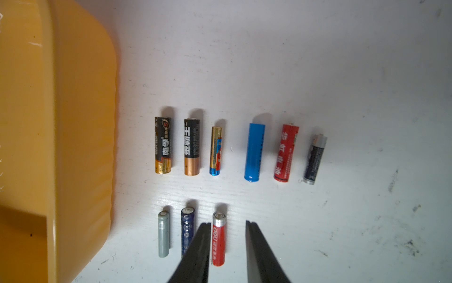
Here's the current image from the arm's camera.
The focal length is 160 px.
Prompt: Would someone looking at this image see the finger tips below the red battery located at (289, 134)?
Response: Yep.

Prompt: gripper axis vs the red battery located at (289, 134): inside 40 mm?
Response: Nope

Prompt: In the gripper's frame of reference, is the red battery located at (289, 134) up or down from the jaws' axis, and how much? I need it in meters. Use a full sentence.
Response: The up/down offset of the red battery located at (289, 134) from the tool axis, in the gripper's frame, is 0.03 m up.

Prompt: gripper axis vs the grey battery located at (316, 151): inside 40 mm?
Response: Nope

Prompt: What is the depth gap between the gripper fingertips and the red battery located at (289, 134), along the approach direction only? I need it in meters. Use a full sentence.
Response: Projected onto the approach axis, the distance from the fingertips to the red battery located at (289, 134) comes to 0.06 m.

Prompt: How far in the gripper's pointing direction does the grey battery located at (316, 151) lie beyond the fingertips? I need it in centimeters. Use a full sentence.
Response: The axial distance from the jaws to the grey battery located at (316, 151) is 6 cm.

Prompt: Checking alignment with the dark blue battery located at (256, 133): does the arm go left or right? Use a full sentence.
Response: To reach the dark blue battery located at (256, 133), the hand has to go right.

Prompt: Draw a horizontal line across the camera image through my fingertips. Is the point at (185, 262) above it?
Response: Nope.

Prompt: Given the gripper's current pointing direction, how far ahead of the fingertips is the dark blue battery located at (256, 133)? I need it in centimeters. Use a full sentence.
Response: To be level with the dark blue battery located at (256, 133), the gripper must still advance 6 cm.

